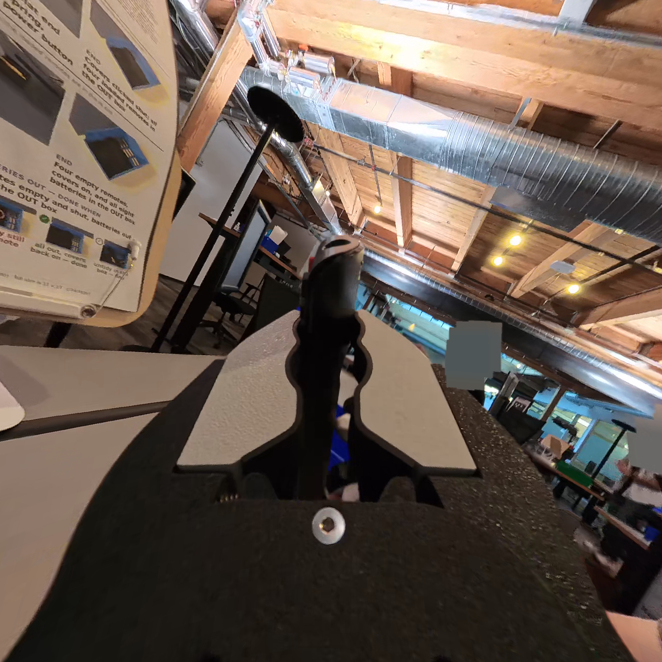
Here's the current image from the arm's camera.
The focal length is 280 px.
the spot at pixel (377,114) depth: 242 cm
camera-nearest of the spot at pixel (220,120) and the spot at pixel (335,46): the spot at pixel (335,46)
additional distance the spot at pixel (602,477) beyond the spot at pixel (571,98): 317 cm
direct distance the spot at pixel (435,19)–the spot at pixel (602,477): 694 cm
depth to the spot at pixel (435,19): 189 cm
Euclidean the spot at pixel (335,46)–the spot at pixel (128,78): 293 cm
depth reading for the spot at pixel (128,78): 28 cm
